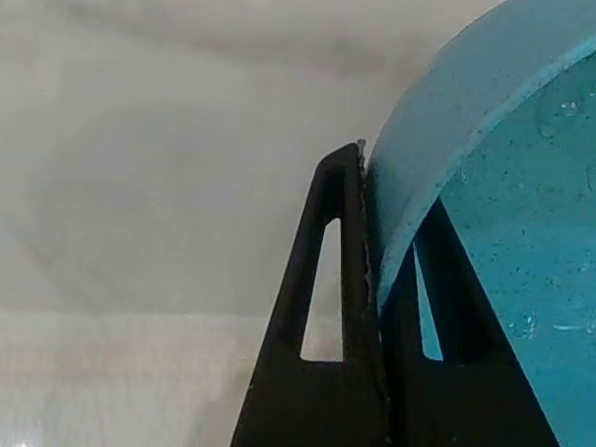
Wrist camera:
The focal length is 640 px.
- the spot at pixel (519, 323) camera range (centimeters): 16
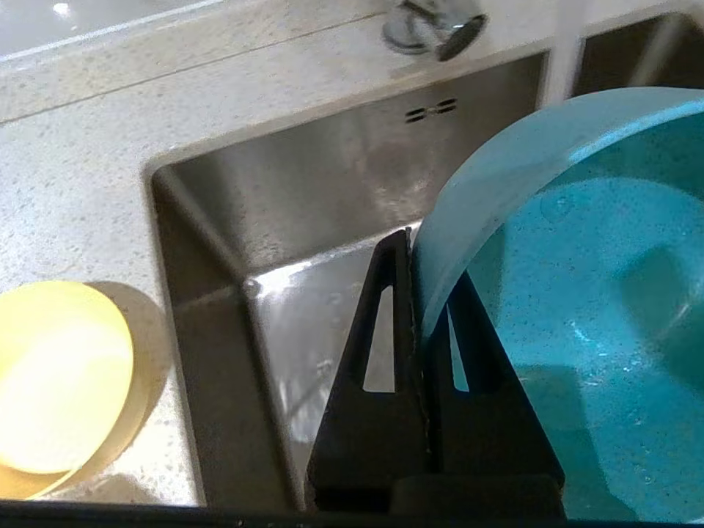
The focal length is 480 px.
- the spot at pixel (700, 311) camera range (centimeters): 15
